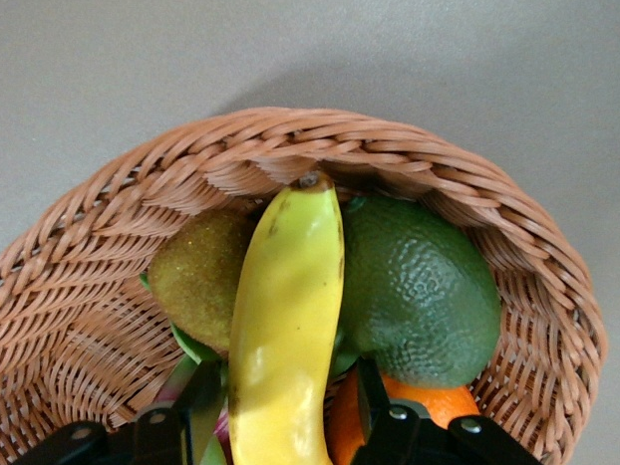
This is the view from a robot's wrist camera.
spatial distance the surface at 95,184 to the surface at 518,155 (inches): 7
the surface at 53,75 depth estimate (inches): 7
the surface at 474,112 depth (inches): 7
